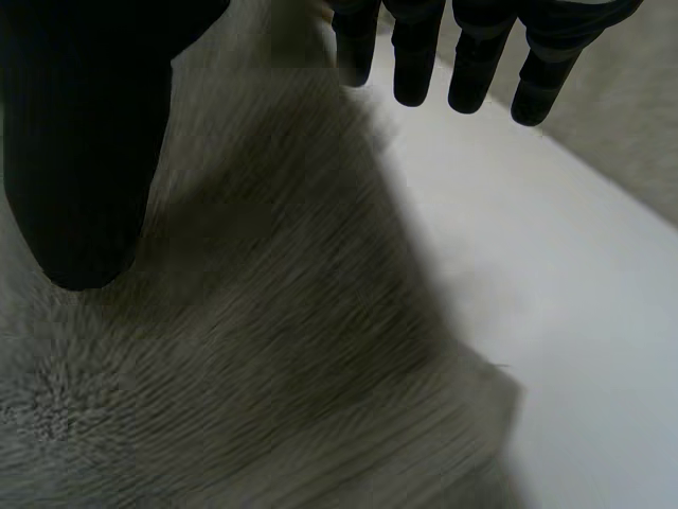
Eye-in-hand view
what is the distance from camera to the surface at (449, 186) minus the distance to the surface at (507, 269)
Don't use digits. six centimetres
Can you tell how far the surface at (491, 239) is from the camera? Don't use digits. thirty centimetres
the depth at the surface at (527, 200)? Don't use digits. thirty-seven centimetres
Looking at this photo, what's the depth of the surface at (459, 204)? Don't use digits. thirty-two centimetres
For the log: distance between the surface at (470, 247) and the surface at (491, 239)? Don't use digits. three centimetres
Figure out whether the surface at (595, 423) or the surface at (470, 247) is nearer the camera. the surface at (595, 423)
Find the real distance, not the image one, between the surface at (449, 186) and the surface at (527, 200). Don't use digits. eight centimetres
